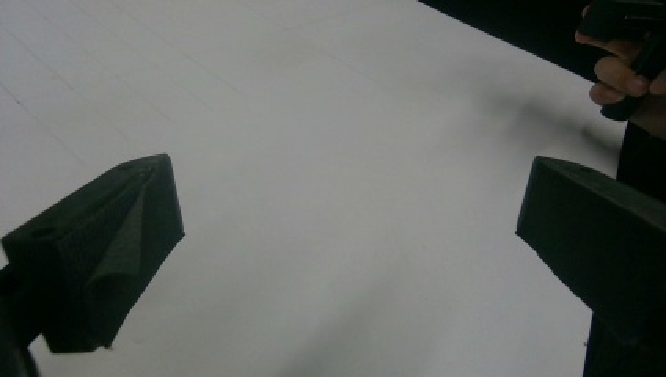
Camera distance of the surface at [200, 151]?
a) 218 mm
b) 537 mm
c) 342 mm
a
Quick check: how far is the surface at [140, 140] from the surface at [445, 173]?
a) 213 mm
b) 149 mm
a
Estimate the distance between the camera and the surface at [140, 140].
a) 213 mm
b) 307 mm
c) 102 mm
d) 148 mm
a
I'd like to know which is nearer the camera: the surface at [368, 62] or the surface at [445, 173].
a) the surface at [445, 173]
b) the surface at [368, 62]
a
